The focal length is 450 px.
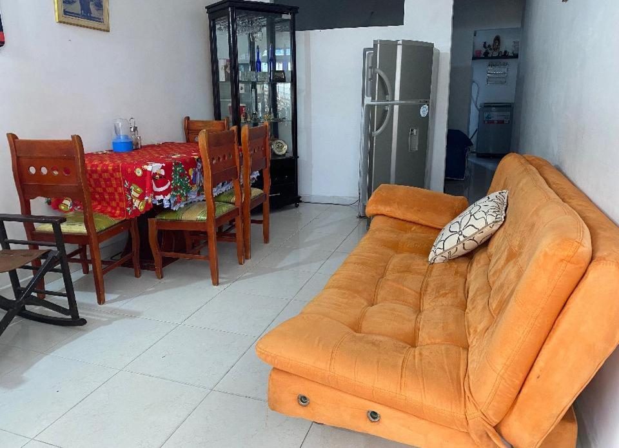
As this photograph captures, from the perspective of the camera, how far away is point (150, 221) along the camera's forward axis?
276cm

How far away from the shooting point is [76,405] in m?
1.71

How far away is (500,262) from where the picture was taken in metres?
1.57

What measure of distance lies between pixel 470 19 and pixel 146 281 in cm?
697

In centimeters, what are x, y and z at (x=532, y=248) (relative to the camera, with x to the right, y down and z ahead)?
(60, 6, 120)

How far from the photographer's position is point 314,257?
3229 mm

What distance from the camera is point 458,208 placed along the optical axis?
8.55 feet

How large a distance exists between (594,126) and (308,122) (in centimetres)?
342

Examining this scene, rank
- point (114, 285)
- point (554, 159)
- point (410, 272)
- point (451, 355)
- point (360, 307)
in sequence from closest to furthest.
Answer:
point (451, 355)
point (360, 307)
point (410, 272)
point (554, 159)
point (114, 285)

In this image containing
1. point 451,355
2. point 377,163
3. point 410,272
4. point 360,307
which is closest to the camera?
point 451,355

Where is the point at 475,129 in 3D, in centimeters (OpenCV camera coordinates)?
(308, -175, 832)

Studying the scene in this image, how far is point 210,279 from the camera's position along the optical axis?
9.49 ft

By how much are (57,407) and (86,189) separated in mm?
1074

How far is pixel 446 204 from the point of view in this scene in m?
2.60

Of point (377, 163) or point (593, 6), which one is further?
point (377, 163)

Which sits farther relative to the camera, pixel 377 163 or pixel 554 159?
pixel 377 163

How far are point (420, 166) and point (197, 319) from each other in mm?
2658

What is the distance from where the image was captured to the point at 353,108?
4617 millimetres

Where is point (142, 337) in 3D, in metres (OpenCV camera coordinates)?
(-0.82, 0.56, 2.19)

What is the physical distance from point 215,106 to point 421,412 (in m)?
3.75

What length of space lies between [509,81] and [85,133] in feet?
24.0

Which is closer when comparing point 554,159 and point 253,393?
point 253,393

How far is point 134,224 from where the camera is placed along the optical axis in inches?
112
